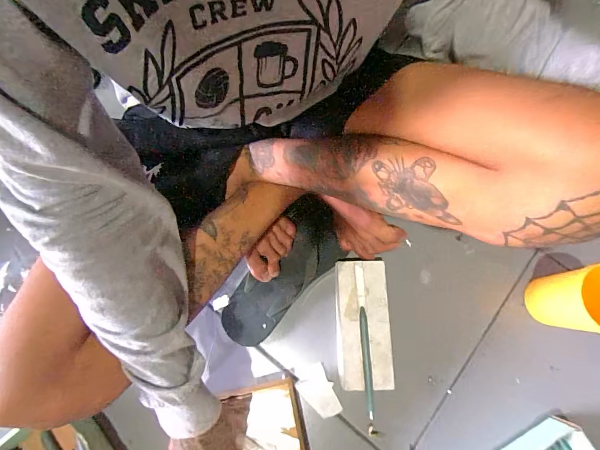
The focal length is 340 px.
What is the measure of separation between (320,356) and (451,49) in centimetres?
44.2

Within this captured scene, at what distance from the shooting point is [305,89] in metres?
0.369

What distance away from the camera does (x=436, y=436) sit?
0.483 metres

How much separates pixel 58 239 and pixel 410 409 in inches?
19.66

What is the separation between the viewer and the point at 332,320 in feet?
1.744

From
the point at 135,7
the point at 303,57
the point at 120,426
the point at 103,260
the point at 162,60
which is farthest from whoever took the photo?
the point at 120,426

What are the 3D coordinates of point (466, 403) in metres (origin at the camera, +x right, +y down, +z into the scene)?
(0.244, 0.260, 0.493)

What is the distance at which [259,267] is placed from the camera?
1.689ft

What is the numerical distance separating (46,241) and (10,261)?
14.25 inches

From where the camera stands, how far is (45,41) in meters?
0.202

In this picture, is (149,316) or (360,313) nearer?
(149,316)

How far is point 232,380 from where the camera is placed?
49.0 centimetres

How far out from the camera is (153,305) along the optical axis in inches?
12.93

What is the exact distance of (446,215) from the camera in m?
0.316

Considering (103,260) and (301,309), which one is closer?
(103,260)

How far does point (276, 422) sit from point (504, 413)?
1.079 feet

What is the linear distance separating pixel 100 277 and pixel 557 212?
36.6 cm

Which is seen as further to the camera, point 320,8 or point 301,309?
point 301,309

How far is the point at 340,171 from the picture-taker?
363mm

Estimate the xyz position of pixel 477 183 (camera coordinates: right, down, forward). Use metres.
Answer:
(0.147, -0.034, 0.280)

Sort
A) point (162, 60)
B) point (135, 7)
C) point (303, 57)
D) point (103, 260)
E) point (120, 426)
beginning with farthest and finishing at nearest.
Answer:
1. point (120, 426)
2. point (303, 57)
3. point (103, 260)
4. point (162, 60)
5. point (135, 7)

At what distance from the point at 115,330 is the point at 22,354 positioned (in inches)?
4.55

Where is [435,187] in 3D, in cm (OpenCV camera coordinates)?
(12.2, -3.4, 30.2)
